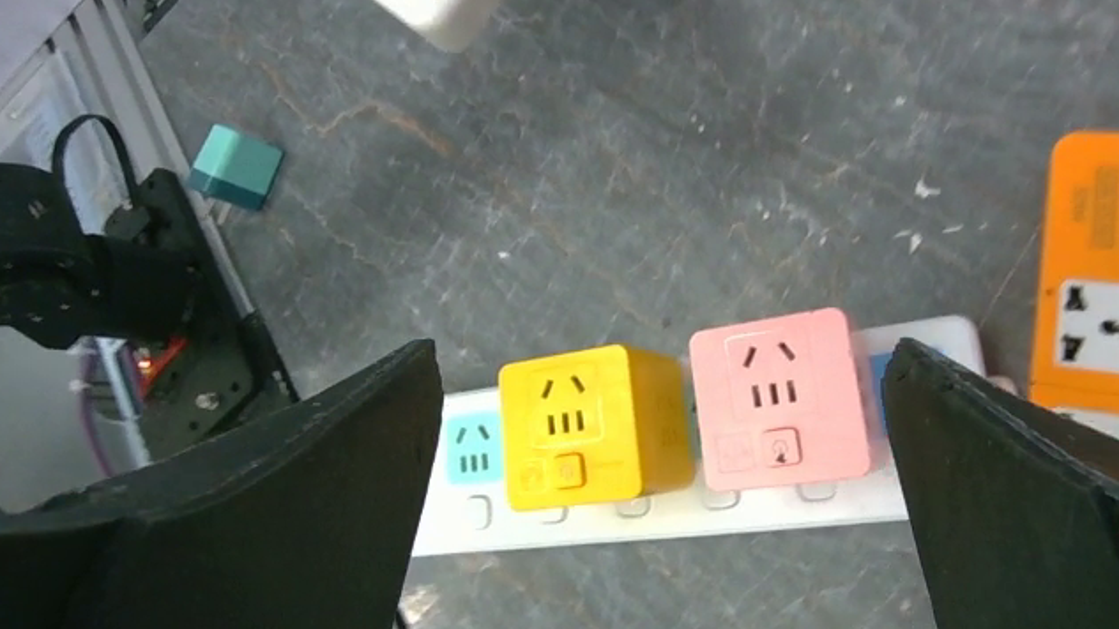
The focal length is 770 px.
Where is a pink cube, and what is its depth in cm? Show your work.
Location: (780, 398)
Opposite edges: (696, 411), (861, 390)
Span in the image = √((861 - 696)² + (411 - 390)²) = 166 px
True span ≈ 5.9 cm
Depth = focal length · true span / span in the image = 770 · 5.9 / 166 = 27.4 cm
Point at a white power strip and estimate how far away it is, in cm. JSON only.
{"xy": [467, 525], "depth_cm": 37.1}
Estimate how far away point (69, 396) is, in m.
0.54
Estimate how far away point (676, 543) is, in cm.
36.4
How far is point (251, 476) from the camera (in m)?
0.08
